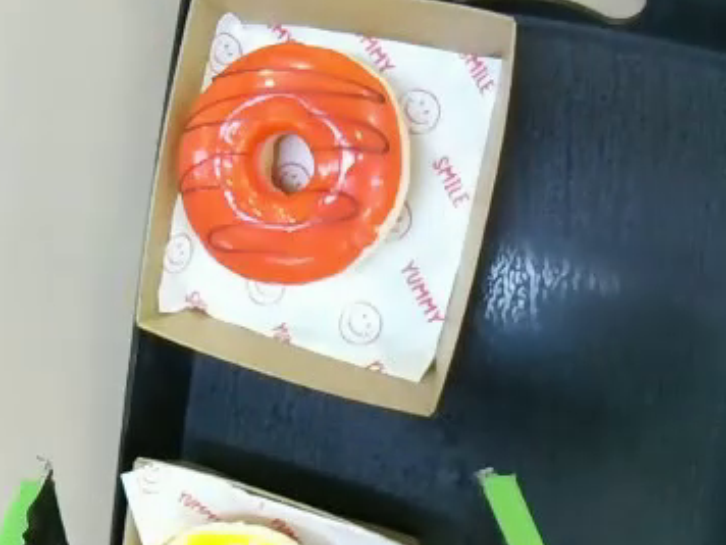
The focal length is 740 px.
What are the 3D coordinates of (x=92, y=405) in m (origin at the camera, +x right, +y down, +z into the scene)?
(-0.114, 0.057, 0.296)

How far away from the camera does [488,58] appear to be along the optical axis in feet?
0.766

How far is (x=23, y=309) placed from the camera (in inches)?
11.58

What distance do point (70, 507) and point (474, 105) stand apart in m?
0.243

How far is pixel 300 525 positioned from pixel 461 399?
2.97 inches

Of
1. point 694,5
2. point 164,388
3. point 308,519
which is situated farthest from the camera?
point 164,388

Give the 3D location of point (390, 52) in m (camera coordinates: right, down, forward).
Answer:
(0.010, -0.072, 0.236)

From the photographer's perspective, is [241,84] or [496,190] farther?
[496,190]

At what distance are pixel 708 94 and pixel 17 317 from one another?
0.291 m

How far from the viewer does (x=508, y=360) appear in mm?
265

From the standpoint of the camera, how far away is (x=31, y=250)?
28.9 centimetres

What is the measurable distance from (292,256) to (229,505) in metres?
0.101

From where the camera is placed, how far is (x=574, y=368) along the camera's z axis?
0.860ft

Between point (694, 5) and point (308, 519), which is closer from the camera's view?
point (694, 5)

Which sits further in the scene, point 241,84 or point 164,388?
point 164,388

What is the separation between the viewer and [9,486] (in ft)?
1.017

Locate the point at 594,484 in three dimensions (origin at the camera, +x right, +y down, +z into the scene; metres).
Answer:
(0.090, 0.080, 0.267)

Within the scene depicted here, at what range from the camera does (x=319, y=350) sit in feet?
0.827

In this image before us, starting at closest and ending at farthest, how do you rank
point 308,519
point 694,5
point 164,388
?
point 694,5 → point 308,519 → point 164,388

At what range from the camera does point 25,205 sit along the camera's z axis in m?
0.287

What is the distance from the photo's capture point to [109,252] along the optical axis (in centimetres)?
28.4

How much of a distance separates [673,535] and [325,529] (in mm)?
139

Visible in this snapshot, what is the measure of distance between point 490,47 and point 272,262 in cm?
10.0
